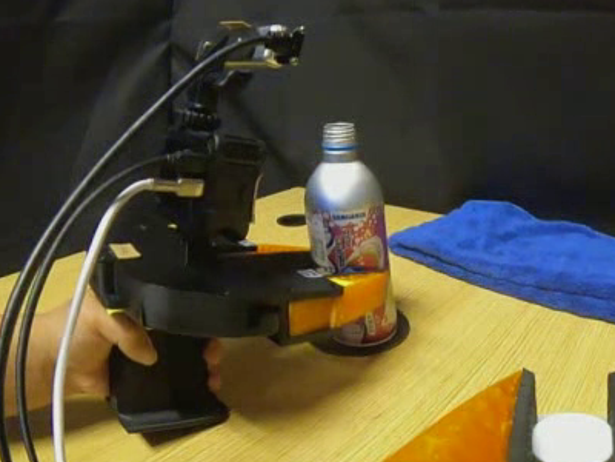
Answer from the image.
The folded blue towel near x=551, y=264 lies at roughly 45.4 centimetres from the camera.
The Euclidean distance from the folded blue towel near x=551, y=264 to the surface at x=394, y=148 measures 35.2 centimetres.
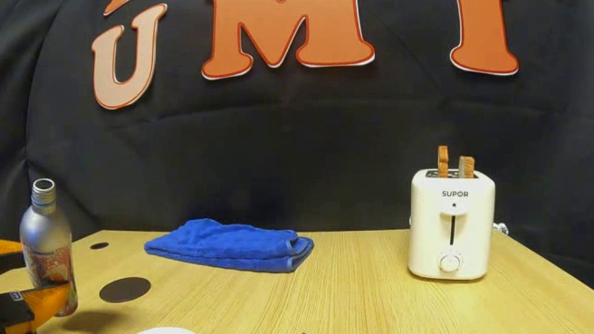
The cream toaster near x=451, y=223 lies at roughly 32.7 centimetres from the camera.
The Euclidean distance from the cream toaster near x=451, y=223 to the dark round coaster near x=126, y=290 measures 51.3 centimetres.
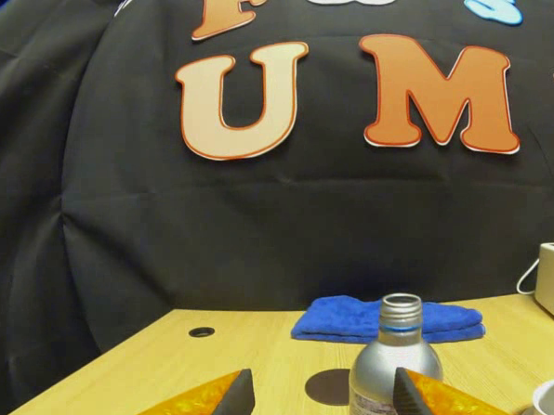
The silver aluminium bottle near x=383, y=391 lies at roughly 12.2 centimetres from the camera.
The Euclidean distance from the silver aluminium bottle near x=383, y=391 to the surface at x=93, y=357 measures 72.7 centimetres.
